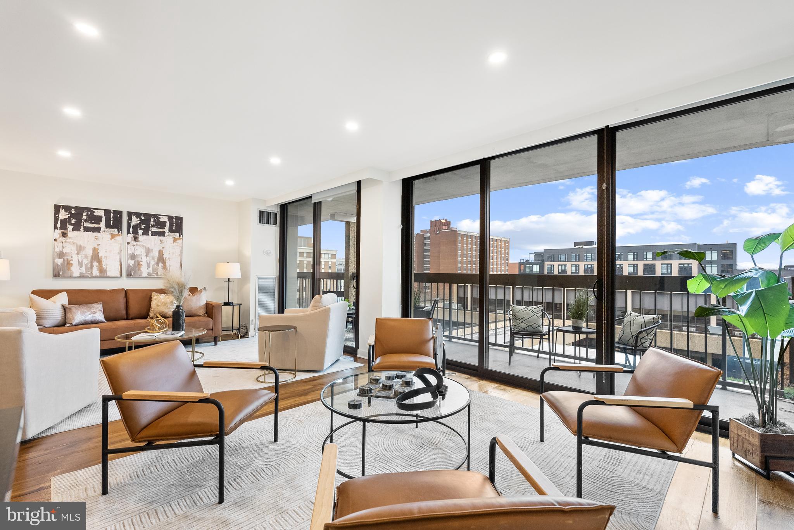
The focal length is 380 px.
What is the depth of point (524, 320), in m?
3.953
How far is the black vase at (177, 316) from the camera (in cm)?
456.2
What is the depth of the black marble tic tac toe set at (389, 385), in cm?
241.2
